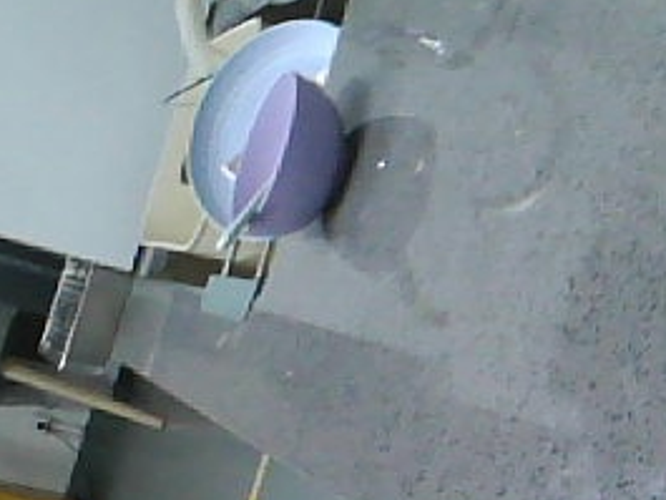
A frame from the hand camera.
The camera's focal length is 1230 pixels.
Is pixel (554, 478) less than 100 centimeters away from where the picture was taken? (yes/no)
yes
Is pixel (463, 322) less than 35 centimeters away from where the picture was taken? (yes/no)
no
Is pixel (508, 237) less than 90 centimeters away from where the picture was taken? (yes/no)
yes
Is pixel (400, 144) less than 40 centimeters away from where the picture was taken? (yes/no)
no
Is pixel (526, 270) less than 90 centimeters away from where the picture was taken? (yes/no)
yes
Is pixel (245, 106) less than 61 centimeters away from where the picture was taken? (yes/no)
no
